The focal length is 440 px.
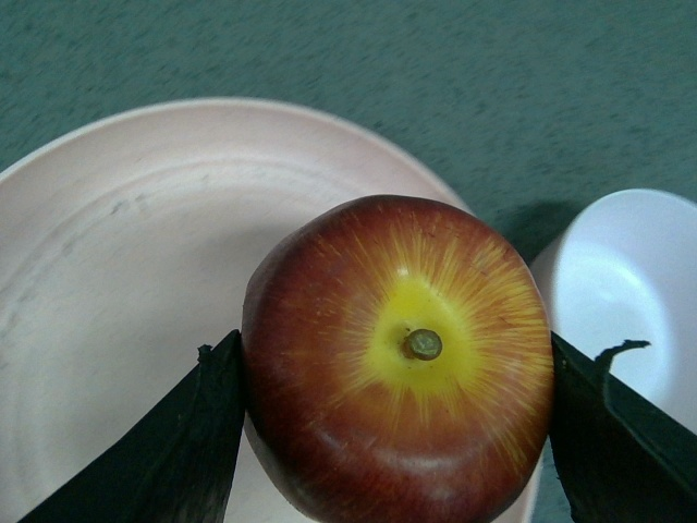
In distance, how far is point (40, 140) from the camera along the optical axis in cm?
18.4

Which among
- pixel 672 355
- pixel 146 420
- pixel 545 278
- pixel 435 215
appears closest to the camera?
pixel 146 420

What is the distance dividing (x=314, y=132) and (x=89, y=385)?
0.131 m

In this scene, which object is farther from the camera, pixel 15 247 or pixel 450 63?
pixel 450 63

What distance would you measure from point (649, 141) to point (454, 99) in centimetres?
13.4

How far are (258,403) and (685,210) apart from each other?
0.217m

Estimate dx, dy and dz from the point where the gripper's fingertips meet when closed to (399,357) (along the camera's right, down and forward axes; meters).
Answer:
(-0.001, -0.001, -0.019)

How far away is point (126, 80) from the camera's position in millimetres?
200

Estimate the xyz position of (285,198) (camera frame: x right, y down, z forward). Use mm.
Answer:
(-27, -31, 192)

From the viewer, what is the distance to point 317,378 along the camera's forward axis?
0.261ft

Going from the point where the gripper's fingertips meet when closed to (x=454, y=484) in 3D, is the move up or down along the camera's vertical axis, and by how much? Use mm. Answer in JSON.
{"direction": "down", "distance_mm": 19}

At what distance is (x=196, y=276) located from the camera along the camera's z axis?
0.581ft

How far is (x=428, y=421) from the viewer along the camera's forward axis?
7.8 centimetres

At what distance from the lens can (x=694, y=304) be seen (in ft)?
0.716

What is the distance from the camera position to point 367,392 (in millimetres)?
79

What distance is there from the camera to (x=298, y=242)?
9.2cm

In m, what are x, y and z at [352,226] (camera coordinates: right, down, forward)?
(0.001, -0.009, 0.091)

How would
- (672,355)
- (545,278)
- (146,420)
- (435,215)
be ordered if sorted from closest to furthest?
1. (146,420)
2. (435,215)
3. (545,278)
4. (672,355)

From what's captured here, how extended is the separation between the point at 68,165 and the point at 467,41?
222 millimetres

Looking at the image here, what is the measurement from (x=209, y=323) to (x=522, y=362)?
126 mm

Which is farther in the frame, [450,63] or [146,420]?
[450,63]

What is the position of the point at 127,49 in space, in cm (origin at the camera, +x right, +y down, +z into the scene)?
(-10.5, -10.4, 20.5)

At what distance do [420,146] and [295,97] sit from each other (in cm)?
6.9

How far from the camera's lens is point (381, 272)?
0.087 meters

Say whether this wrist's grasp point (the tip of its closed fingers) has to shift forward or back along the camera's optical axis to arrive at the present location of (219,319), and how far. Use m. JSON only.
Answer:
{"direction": "forward", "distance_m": 0.073}

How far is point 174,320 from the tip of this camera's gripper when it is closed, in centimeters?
10.4

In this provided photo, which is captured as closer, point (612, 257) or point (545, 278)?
point (545, 278)
